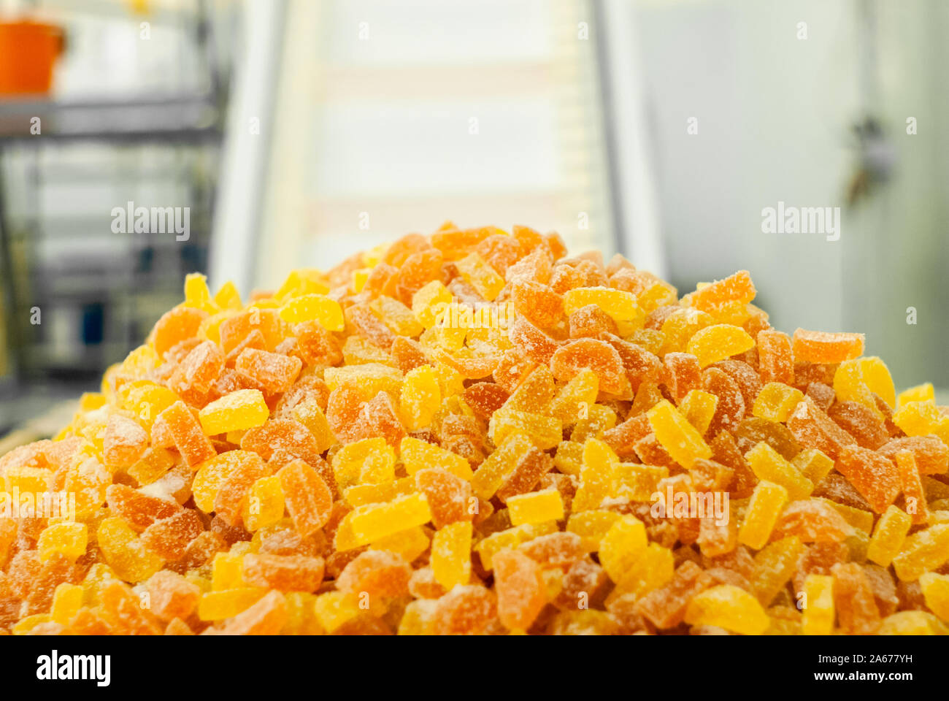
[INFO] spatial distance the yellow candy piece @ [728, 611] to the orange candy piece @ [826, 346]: 17.1 cm
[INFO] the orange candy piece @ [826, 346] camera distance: 51.0 cm
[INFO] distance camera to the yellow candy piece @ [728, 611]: 39.8 cm
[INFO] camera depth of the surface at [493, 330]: 50.9 cm
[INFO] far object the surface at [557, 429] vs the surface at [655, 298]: the surface at [655, 298]
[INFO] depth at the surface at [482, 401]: 48.2 cm
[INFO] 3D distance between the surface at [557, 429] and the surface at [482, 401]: 4.0 cm
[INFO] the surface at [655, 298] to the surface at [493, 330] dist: 9.7 cm
